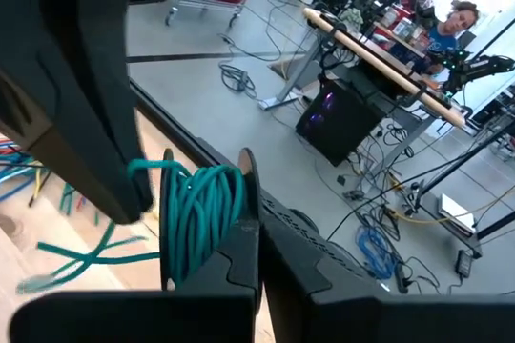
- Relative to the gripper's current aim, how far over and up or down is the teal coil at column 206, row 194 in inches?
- Left: 0.7 in, up: 0.4 in
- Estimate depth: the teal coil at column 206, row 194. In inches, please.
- Approx. 4.2 in
